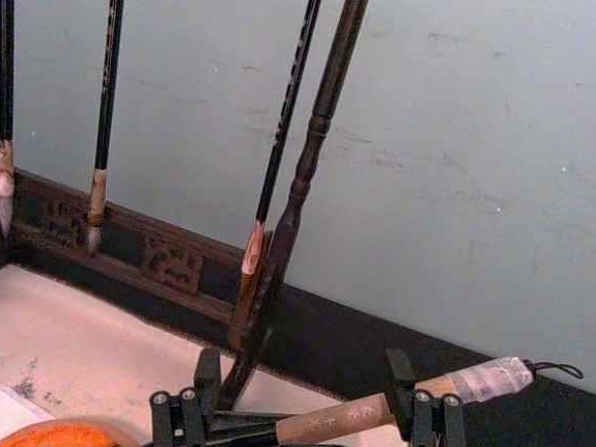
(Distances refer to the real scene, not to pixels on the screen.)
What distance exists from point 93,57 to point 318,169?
0.939 ft

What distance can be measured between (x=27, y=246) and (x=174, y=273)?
0.201 meters

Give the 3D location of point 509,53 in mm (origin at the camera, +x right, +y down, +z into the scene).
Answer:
(183, -147, 360)

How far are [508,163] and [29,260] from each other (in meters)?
0.460

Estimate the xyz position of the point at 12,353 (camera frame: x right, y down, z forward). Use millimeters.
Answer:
(-202, 92, 278)

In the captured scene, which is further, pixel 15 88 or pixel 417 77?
pixel 15 88

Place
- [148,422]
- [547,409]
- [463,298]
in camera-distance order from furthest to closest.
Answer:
[463,298]
[547,409]
[148,422]

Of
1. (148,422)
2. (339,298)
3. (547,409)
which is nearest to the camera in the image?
(148,422)

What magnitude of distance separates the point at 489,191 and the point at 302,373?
24.6cm

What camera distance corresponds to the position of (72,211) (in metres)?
0.303

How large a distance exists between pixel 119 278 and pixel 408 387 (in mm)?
239

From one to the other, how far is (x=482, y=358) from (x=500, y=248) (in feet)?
0.391

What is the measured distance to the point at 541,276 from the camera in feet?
1.339

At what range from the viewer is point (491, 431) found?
13.15 inches

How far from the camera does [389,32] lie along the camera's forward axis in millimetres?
378

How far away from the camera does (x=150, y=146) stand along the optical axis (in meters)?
0.472

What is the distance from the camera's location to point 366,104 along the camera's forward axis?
1.316 feet

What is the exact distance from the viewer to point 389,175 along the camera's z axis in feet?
1.364

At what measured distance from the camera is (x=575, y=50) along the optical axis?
0.348m

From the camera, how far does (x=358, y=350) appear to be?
39.0cm

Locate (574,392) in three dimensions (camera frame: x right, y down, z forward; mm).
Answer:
(276, 169, 410)

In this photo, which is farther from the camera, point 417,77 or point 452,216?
point 452,216
